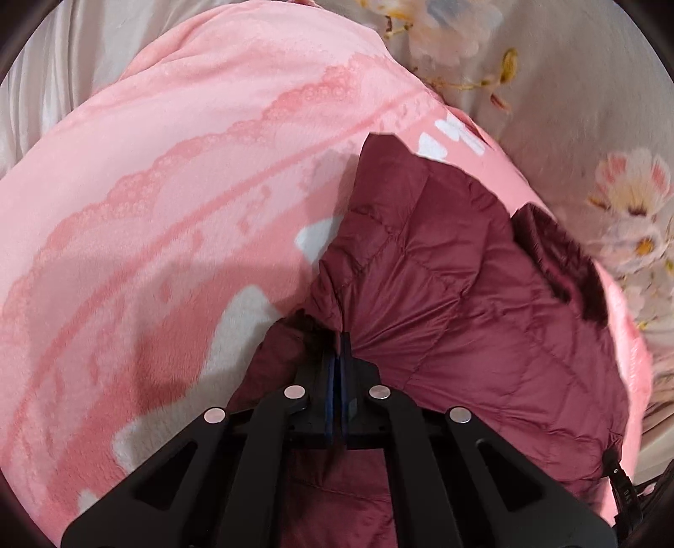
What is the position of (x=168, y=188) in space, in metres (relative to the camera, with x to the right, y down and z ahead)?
(-0.113, -0.057, 0.140)

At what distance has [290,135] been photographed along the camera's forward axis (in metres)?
0.208

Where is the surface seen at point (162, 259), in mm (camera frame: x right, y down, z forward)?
(-94, -8, 117)

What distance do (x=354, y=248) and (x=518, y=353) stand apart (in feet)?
0.411

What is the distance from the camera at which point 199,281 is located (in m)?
0.119

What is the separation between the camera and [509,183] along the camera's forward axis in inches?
12.42

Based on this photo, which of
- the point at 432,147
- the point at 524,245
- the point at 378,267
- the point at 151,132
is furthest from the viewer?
the point at 432,147

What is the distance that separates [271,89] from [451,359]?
28.1 centimetres

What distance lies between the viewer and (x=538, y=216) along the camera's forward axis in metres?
0.225

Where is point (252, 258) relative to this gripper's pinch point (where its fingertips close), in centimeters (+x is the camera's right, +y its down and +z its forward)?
(-4.6, -4.3, 0.5)

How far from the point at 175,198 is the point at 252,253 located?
0.069 meters

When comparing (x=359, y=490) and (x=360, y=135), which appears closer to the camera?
(x=359, y=490)

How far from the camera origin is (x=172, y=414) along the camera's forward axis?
83mm

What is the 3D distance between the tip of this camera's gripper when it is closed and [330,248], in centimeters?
4.8

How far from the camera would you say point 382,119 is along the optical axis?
255 mm

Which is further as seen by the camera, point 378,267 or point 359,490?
point 378,267

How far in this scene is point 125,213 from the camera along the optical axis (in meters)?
0.119

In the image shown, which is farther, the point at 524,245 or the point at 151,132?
the point at 524,245

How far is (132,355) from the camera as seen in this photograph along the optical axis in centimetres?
8.8

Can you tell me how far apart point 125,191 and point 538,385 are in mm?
310

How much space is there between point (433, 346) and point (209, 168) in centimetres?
18.5

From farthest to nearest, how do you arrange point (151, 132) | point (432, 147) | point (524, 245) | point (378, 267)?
1. point (432, 147)
2. point (524, 245)
3. point (151, 132)
4. point (378, 267)

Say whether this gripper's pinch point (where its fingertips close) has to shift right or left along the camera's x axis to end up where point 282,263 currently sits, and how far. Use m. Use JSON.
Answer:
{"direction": "left", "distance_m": 0.029}

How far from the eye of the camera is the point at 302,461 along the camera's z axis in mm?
84

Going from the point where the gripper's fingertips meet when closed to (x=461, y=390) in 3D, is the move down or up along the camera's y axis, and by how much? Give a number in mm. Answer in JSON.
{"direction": "down", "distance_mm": 28}

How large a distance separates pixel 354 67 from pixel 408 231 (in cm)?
22.4

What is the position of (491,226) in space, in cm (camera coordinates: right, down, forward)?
(13.5, -4.1, 19.4)
